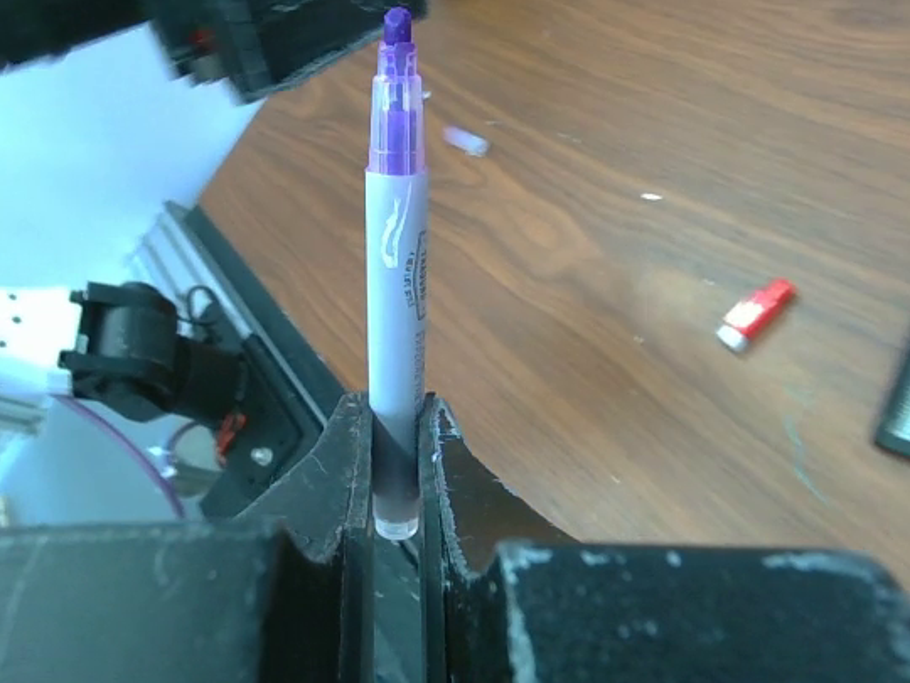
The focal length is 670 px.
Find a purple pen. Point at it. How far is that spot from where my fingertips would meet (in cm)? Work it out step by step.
Where the fingertips would meet: pixel (398, 410), depth ≈ 14.9 cm
Purple pen: pixel (396, 177), depth ≈ 11.1 cm
Ahead = object depth − fingertip depth = 11.1 − 14.9 = -3.8 cm
Right of the fingertips ≈ 0.0 cm
Down from the fingertips ≈ -4.3 cm
Straight-line distance = √(ahead² + right² + down²) = √((-3.8)² + 0.0² + (-4.3)²) = 5.7 cm
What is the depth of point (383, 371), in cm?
12.6
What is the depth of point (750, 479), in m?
0.31
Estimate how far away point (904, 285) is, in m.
0.30
